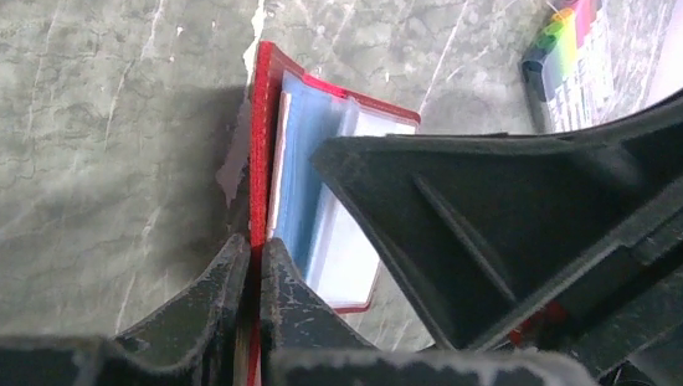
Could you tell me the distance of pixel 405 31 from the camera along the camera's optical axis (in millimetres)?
257

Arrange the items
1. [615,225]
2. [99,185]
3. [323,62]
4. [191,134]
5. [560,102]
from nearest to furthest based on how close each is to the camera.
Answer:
[615,225] → [99,185] → [191,134] → [323,62] → [560,102]

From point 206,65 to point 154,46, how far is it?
0.021m

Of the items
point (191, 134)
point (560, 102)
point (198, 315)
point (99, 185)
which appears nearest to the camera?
point (198, 315)

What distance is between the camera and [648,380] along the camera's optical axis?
0.170m

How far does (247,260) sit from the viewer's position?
12.4cm

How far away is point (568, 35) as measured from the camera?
369 mm

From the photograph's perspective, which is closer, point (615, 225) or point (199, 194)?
point (615, 225)

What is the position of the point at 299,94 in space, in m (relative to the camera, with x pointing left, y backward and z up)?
(0.012, -0.155, 0.029)

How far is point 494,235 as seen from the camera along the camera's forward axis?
0.510 ft

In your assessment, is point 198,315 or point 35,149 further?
point 35,149

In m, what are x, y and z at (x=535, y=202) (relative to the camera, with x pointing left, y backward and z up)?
(-0.052, -0.151, -0.003)

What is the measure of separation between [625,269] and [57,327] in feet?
0.522

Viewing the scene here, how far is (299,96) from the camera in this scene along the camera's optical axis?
0.155 metres

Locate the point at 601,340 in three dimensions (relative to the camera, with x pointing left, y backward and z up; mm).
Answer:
(-65, -144, -37)

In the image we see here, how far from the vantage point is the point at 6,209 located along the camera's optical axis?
13.7cm

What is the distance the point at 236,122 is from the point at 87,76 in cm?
5.8

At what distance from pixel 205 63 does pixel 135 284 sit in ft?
0.257

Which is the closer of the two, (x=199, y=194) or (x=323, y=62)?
(x=199, y=194)

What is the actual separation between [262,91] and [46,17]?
6.1 centimetres

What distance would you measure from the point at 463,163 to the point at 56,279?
0.411ft

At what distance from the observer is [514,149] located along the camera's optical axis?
5.88 inches

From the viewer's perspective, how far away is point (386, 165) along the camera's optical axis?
0.168 metres
